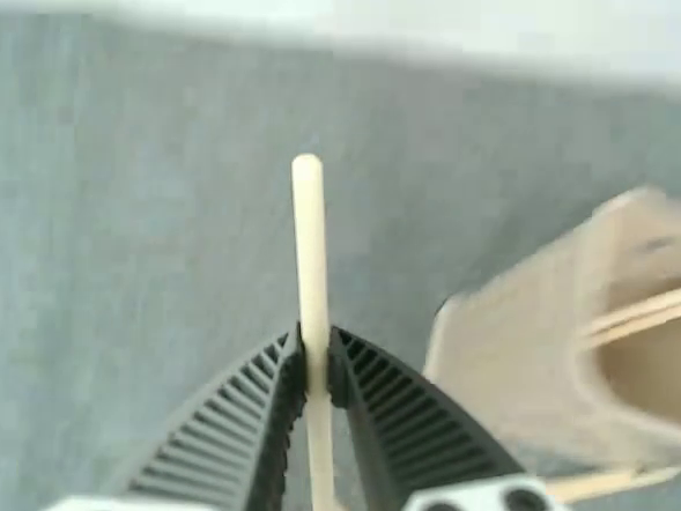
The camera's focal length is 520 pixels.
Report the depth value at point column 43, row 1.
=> around 0.337 meters
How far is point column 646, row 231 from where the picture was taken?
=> around 0.200 meters
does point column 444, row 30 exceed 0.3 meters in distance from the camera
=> yes
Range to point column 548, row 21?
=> around 0.347 meters
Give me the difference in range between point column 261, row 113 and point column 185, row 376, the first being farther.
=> around 0.052 meters
